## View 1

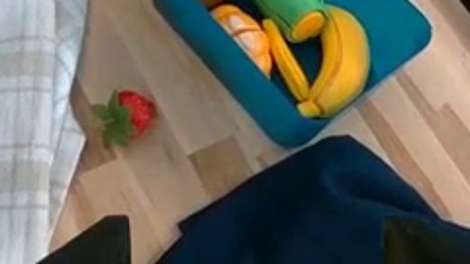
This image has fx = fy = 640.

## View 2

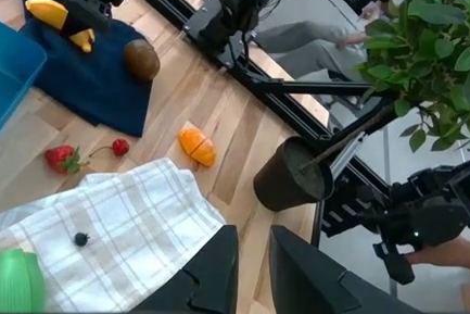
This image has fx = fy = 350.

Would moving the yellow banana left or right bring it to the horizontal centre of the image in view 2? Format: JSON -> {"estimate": "right"}
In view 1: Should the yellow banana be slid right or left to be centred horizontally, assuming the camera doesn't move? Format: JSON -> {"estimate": "left"}
